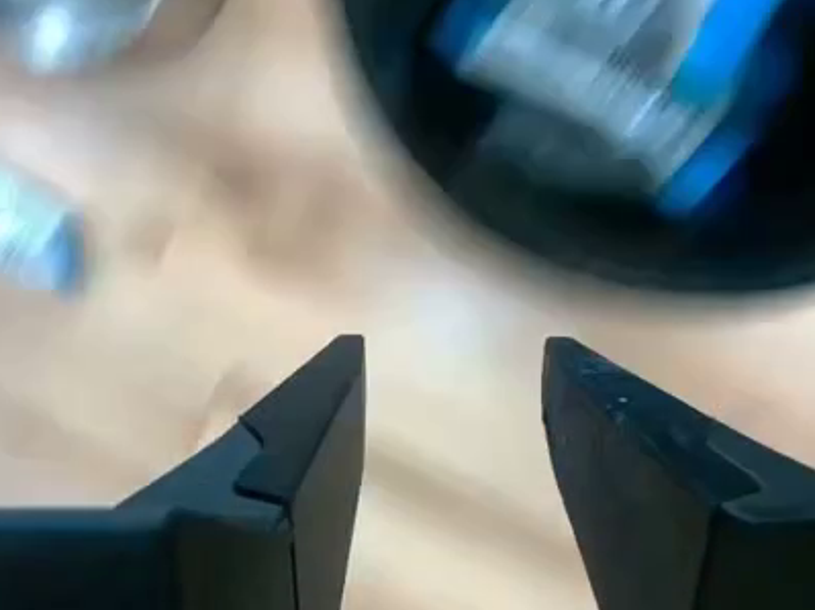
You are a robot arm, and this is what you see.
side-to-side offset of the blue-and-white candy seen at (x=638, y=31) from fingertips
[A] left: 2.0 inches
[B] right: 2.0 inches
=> [B] right: 2.0 inches
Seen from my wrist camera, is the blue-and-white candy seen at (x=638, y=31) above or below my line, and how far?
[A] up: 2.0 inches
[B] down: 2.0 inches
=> [A] up: 2.0 inches
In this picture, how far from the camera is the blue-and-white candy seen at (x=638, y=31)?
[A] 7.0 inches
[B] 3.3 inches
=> [A] 7.0 inches
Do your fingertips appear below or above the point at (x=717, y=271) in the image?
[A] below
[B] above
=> [A] below
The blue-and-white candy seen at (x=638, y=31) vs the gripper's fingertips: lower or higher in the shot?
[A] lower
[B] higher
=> [B] higher
